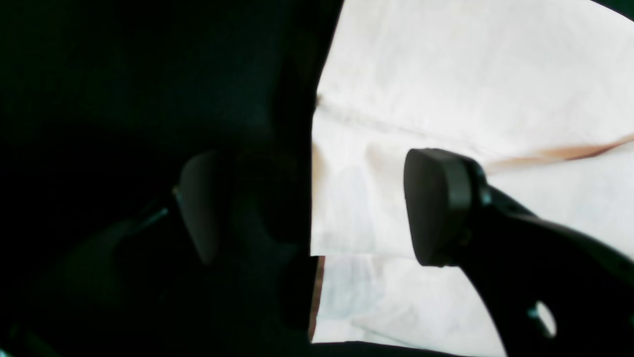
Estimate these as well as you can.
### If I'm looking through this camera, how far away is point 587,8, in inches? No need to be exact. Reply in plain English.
Point 587,8 has a depth from the camera of 6 in.

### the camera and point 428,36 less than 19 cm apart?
Yep.

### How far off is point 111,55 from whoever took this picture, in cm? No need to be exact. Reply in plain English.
Relative to the camera, point 111,55 sits at a depth of 17 cm.

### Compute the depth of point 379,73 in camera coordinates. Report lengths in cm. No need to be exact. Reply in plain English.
From the viewpoint of this photo, point 379,73 is 15 cm away.

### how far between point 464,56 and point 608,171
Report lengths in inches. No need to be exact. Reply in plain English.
The direct distance between point 464,56 and point 608,171 works out to 5 in.

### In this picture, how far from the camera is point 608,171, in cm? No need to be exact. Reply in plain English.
Measured from the camera, point 608,171 is 16 cm away.

